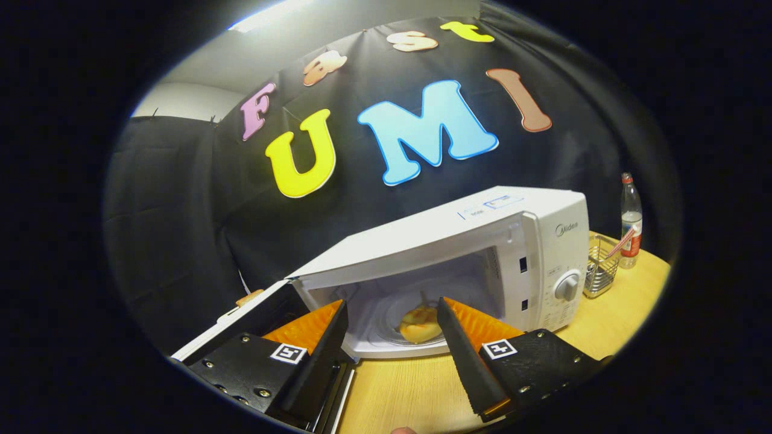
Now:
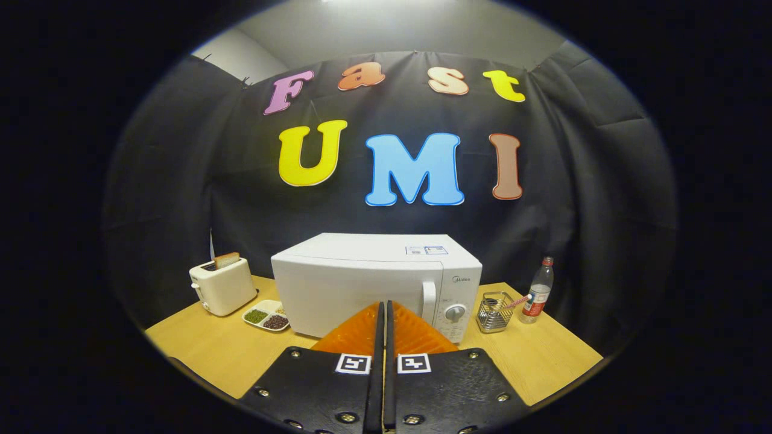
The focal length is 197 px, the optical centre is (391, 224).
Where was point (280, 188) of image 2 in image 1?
[289, 206]
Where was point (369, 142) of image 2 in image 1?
[361, 118]
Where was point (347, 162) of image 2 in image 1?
[347, 149]
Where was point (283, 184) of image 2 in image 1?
[289, 201]
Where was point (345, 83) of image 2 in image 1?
[310, 78]
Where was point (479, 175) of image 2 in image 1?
[500, 112]
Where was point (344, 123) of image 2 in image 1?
[325, 111]
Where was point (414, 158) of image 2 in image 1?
[418, 115]
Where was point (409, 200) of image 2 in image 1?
[435, 162]
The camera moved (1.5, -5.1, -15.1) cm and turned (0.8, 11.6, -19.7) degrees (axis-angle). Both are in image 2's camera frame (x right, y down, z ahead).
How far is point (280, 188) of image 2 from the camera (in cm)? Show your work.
In image 1: (289, 206)
Lens distortion: too large to triangulate
Depth ≈ 69.9 cm
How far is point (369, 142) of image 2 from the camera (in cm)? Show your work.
In image 1: (361, 118)
Lens distortion: too large to triangulate
Depth ≈ 66.7 cm
